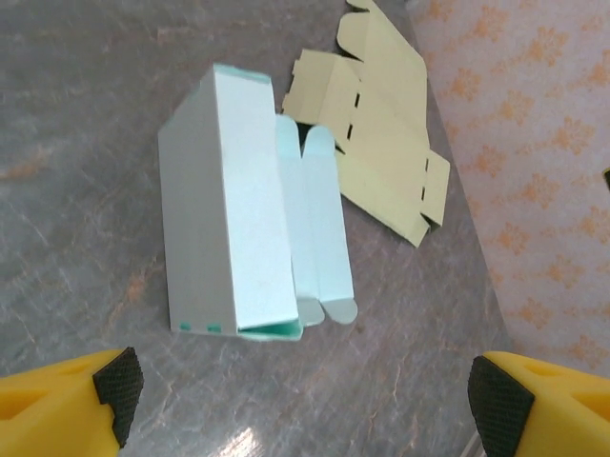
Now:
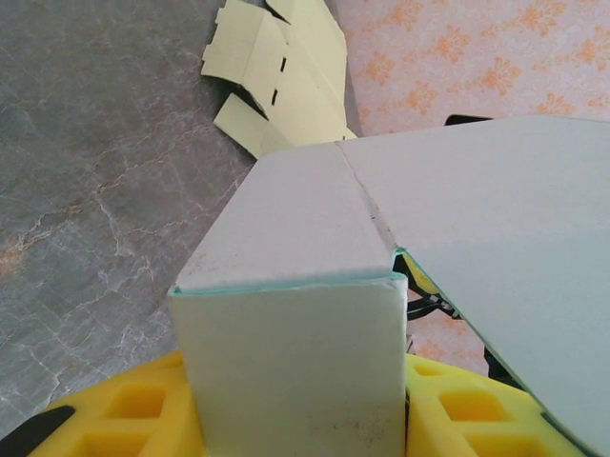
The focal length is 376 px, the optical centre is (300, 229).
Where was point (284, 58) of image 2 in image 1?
[358, 94]
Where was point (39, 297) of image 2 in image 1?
[156, 319]
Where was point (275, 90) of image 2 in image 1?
[350, 125]
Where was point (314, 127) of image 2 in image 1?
[393, 153]
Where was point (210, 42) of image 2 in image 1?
[288, 92]
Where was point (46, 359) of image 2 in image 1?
[161, 370]
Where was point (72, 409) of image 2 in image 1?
on the gripper
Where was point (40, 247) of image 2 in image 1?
[156, 278]
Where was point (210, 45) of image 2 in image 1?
[288, 94]
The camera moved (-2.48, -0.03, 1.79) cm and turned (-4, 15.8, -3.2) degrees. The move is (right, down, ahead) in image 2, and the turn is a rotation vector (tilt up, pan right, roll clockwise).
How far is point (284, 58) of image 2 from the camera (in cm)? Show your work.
In image 1: (358, 94)
Lens distortion: small
Corrected for the turn = (358, 94) rotated by (4, -15.8, 3.2) degrees = (262, 65)
Shift in x = 262 − 284 = -22 px
Pixels from centre = 262 − 300 = -38 px
Depth = (focal length × move right − pixels from centre × move ahead) / shift = (376 × (-2.48) − (-38) × 1.79) / (-22) = (-932.48 − (-68.02)) / (-22) = -864.46 / (-22) = 39.3 cm
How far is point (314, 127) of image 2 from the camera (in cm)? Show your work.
In image 1: (393, 153)
Lens distortion: small
Corrected for the turn = (393, 153) rotated by (4, -15.8, 3.2) degrees = (293, 130)
Shift in x = 293 − 314 = -21 px
Pixels from centre = 293 − 300 = -7 px
Depth = (focal length × move right − pixels from centre × move ahead) / shift = (376 × (-2.48) − (-7) × 1.79) / (-21) = (-932.48 − (-12.53)) / (-21) = -919.95 / (-21) = 43.8 cm
